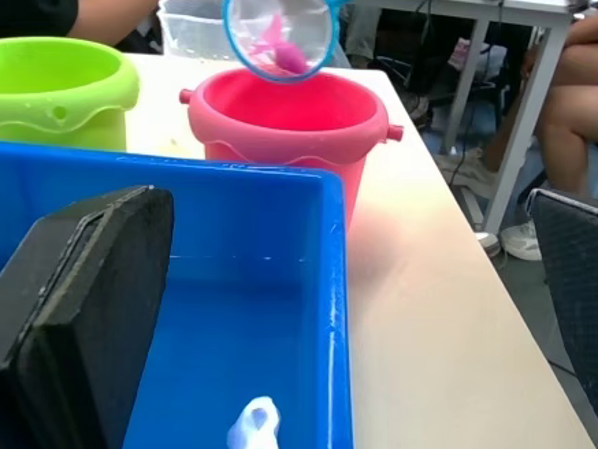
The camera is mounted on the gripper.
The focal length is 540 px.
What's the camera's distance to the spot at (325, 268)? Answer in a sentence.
The depth of the spot at (325, 268) is 7.8 in.

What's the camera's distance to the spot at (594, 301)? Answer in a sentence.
The depth of the spot at (594, 301) is 3.0 in.

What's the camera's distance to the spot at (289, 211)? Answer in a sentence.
The depth of the spot at (289, 211) is 10.3 in.

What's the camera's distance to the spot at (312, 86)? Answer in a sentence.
The depth of the spot at (312, 86) is 13.1 in.

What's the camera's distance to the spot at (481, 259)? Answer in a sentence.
The depth of the spot at (481, 259) is 13.9 in.

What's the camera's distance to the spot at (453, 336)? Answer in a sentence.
The depth of the spot at (453, 336) is 11.5 in.

